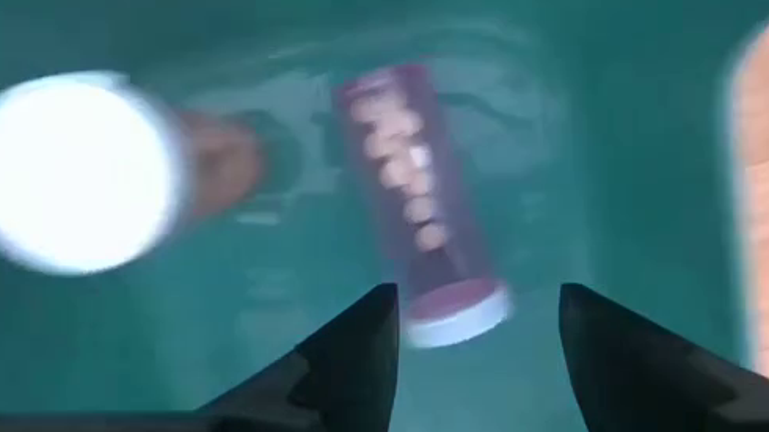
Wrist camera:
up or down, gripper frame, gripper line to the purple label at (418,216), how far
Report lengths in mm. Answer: Up 12mm.
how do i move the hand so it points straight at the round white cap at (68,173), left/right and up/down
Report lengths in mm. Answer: Left 59mm and up 38mm.
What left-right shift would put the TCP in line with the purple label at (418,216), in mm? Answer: Left 15mm.
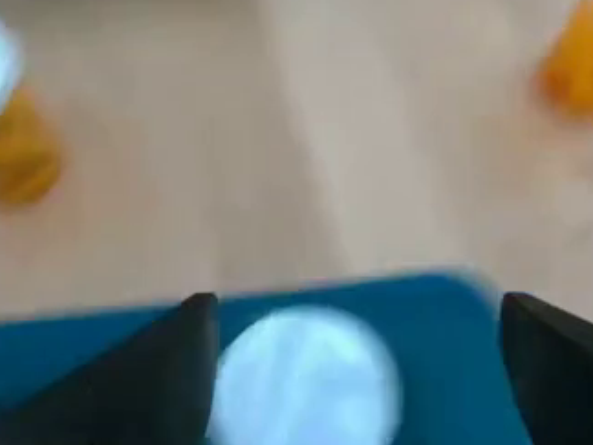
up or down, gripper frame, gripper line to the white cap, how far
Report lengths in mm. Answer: Down 37mm.
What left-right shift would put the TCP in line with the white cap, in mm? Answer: Left 10mm.
